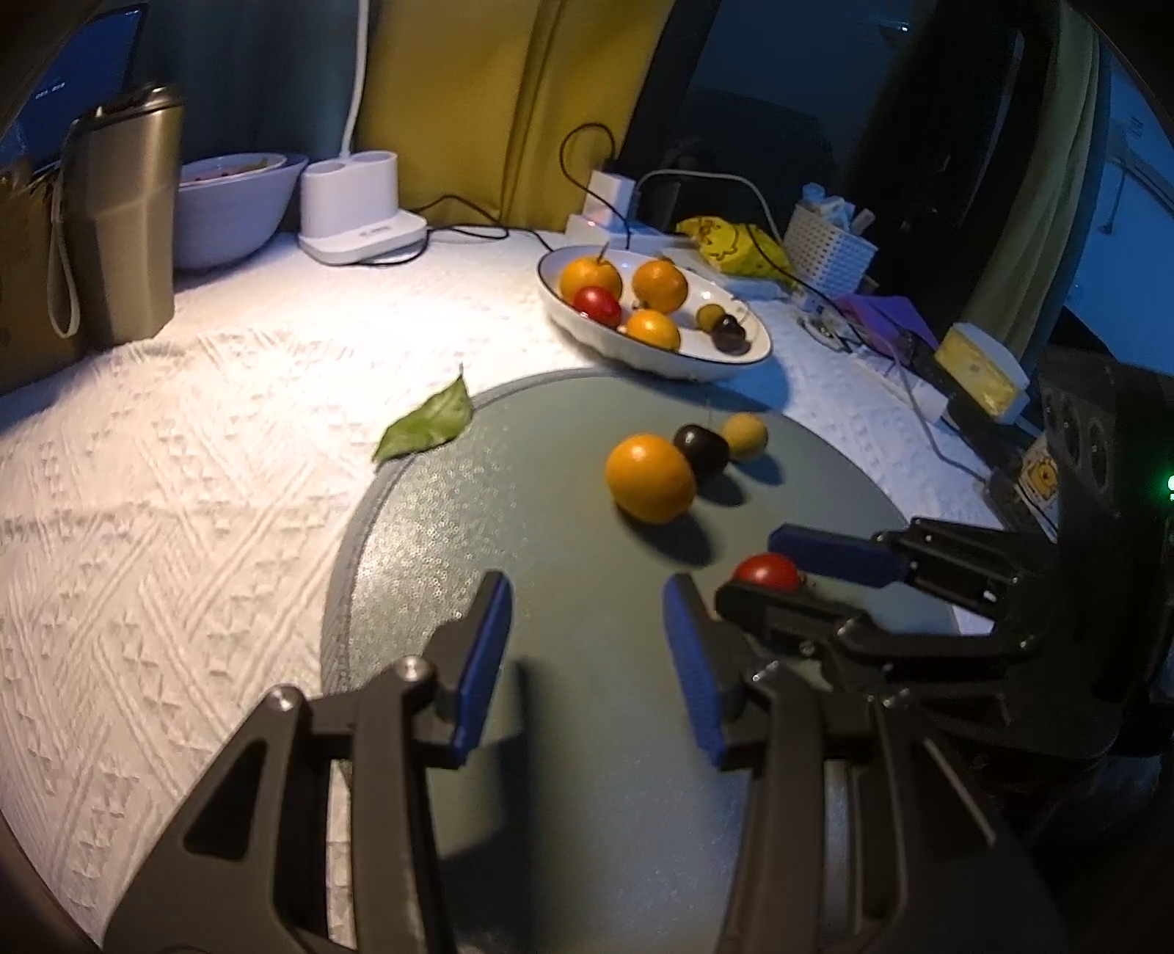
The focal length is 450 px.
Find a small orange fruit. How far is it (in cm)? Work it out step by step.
Position in the image: (650, 478)
Edges: (624, 440), (675, 517)
Apparent size = √((675 − 624)² + (517 − 440)²) = 92 px
True size ≈ 3.6 cm
Distance from the camera = focal length × true size ÷ apparent size = 450 × 3.6 ÷ 92 = 17.6 cm
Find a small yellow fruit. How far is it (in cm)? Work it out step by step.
Position in the image: (743, 432)
Edges: (736, 414), (755, 457)
Apparent size = √((755 − 736)² + (457 − 414)²) = 47 px
True size ≈ 2.4 cm
Distance from the camera = focal length × true size ÷ apparent size = 450 × 2.4 ÷ 47 = 23.0 cm
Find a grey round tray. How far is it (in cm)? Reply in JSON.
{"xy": [588, 829], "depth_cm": 9.9}
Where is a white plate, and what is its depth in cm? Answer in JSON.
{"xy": [698, 362], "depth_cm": 24.6}
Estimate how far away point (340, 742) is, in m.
0.064
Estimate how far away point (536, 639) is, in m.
0.139
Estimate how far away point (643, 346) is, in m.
0.241
